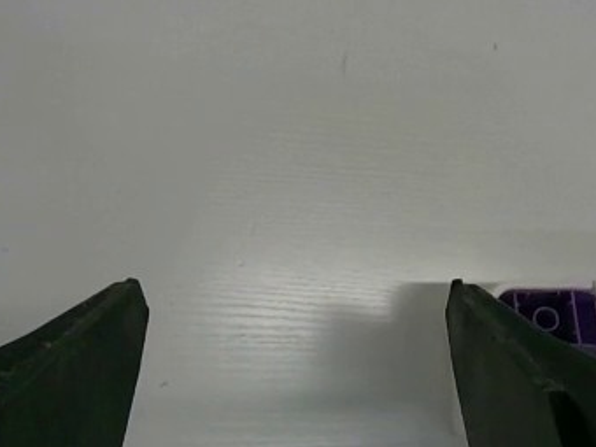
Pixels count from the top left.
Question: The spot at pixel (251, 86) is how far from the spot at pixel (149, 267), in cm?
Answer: Roughly 11.5 centimeters

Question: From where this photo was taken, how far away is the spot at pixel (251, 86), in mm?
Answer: Roughly 387 millimeters

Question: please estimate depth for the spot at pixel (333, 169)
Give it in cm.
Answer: Roughly 39.6 centimeters

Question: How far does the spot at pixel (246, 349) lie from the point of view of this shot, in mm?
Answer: Roughly 368 millimeters

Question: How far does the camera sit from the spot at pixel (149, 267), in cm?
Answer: Roughly 35.8 centimeters

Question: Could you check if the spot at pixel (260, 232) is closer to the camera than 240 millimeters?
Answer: Nope

